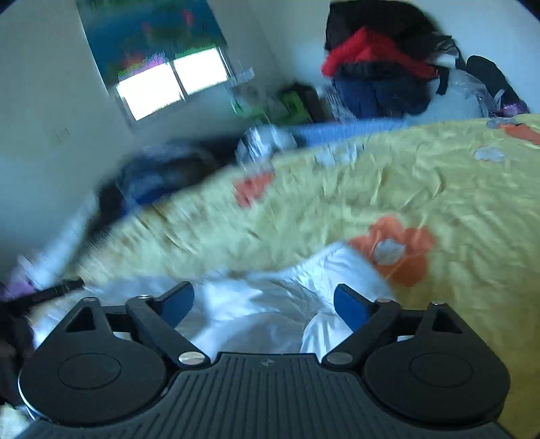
Is the bedspread @ [422, 176] nearer than 60 cm to the camera or not? If it isn't there, say NOT_FOUND.
Yes.

Please tell me whether point [466, 138] or point [347, 39] is farther from the camera.
Point [347, 39].

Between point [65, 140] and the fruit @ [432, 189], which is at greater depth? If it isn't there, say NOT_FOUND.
NOT_FOUND

Give an estimate of the distance between point [104, 202] and point [101, 252]. Answer in centimeters.
32.2 cm.

